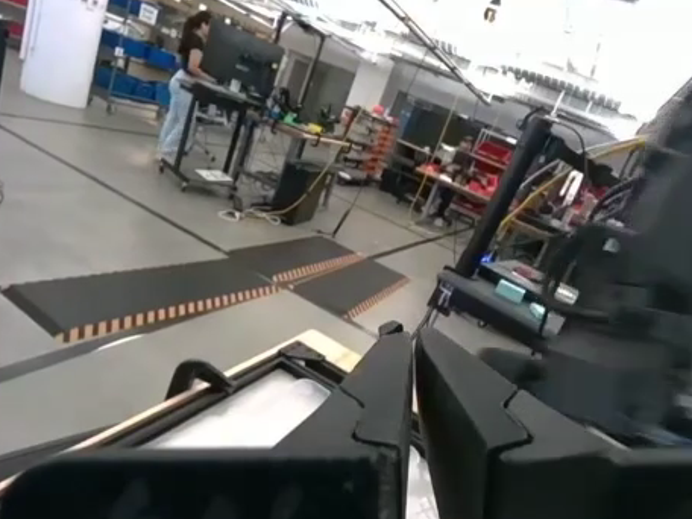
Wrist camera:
> How far is the spot at pixel (122, 15) from the spot at pixel (527, 314), in feet? Round it.
19 ft
> Estimate how far the spot at pixel (395, 116) lies from the spot at pixel (270, 336) in the physical scene. Report lengths in feet. Round it.
12 ft
> What distance separates the spot at pixel (270, 336) from the camera, in feet? Round it.
8 ft
